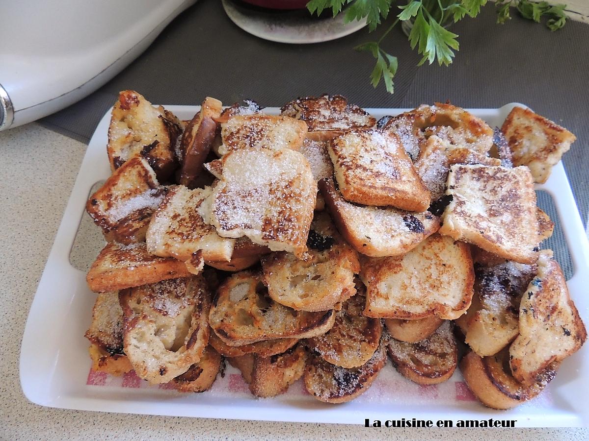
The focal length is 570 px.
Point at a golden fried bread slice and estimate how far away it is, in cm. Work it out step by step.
Pixel: (260, 314)
Endpoints: (213, 304), (330, 327)
Span in the image = √((330 - 213)² + (327 - 304)²) = 119 px
True span ≈ 9.1 cm
Depth = focal length × true span / span in the image = 570 × 9.1 / 119 = 43.6 cm
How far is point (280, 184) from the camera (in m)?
0.417
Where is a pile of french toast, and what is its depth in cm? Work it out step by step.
Pixel: (329, 249)
Endpoints: (106, 238), (559, 267)
Span in the image = √((559 - 106)² + (267 - 238)²) = 454 px
True span ≈ 34.9 cm
Depth = focal length × true span / span in the image = 570 × 34.9 / 454 = 43.8 cm
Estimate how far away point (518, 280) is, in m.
0.446
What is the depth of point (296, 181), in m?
0.417
